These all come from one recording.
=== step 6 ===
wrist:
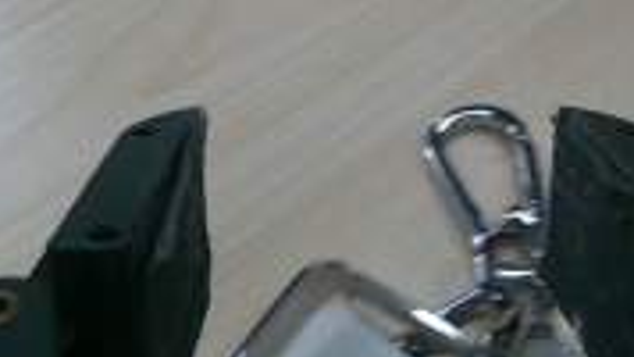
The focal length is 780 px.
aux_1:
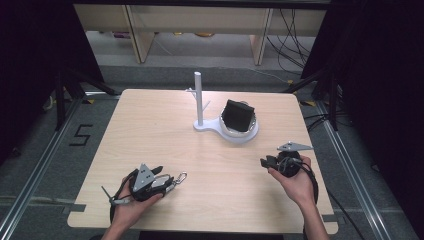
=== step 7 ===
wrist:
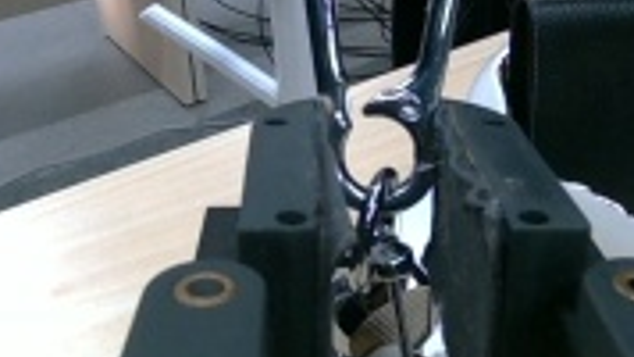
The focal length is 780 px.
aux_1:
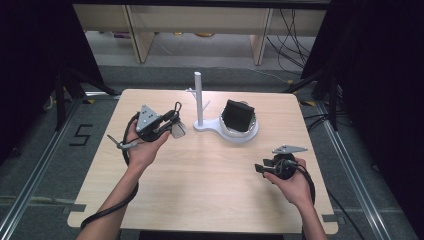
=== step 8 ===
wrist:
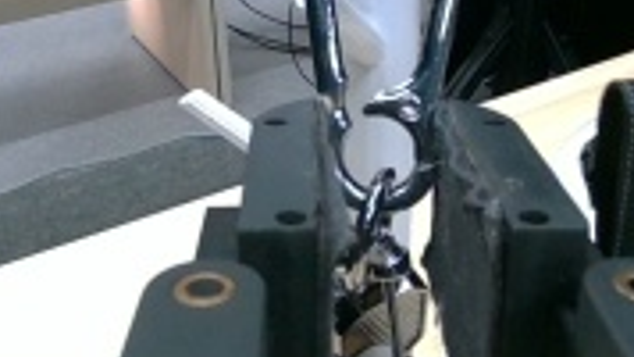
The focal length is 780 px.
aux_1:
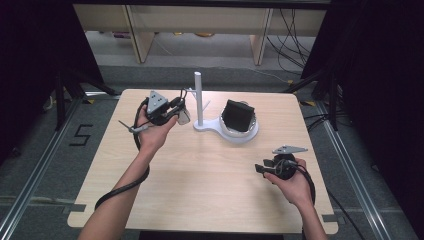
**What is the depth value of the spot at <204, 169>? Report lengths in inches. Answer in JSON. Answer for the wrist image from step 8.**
{"result_in": 61.7}

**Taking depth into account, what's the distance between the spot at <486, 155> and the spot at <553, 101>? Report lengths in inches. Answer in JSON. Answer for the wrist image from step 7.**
{"result_in": 8.6}

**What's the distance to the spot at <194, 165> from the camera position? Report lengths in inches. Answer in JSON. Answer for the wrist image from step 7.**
{"result_in": 17.4}

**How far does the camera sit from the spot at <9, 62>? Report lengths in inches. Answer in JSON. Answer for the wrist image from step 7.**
{"result_in": 77.1}

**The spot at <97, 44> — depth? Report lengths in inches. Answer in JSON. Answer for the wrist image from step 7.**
{"result_in": 79.9}

